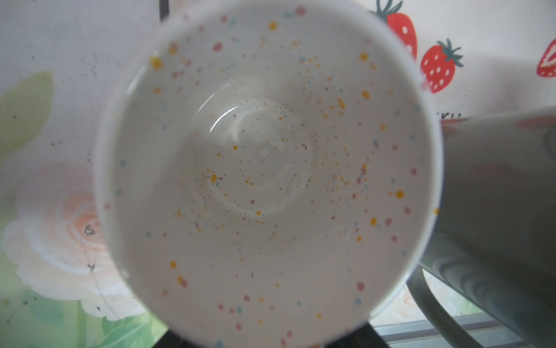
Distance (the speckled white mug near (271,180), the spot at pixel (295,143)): 2.9 cm
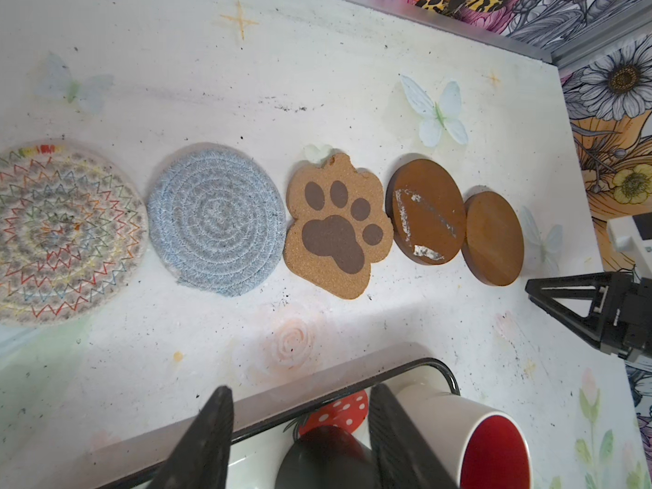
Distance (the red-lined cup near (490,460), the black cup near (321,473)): 15.0 cm
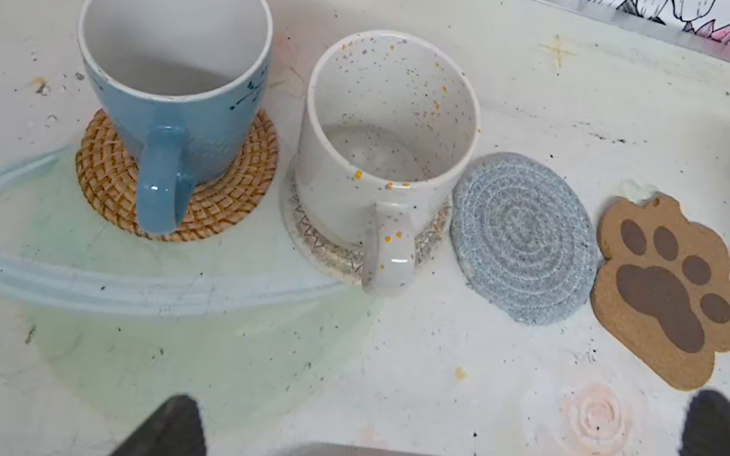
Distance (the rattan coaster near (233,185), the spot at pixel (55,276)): 9.5 cm
